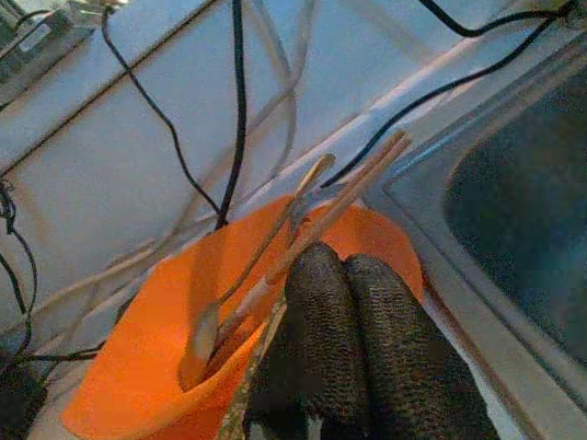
depth to pixel x=401, y=124 (cm) ... 43.3
depth to pixel x=555, y=287 (cm) ... 37.9
depth to pixel x=99, y=38 (cm) ... 36.8
depth to pixel x=122, y=393 (cm) ... 28.4
